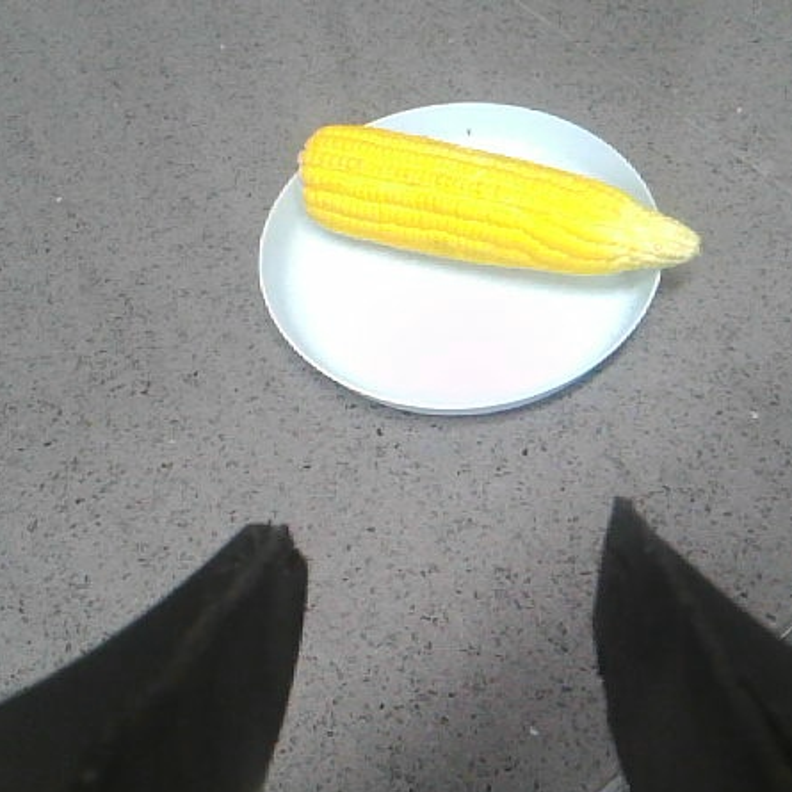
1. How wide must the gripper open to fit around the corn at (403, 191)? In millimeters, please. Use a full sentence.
To grasp the corn at (403, 191), the gripper must open about 47 mm.
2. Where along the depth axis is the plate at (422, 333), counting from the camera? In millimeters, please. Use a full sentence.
Relative to the camera, the plate at (422, 333) sits at a depth of 388 mm.
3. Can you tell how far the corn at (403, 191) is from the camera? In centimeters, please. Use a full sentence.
The camera is separated from the corn at (403, 191) by 38.0 cm.
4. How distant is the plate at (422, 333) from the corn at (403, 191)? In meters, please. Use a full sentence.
The corn at (403, 191) and the plate at (422, 333) are 0.062 m apart.
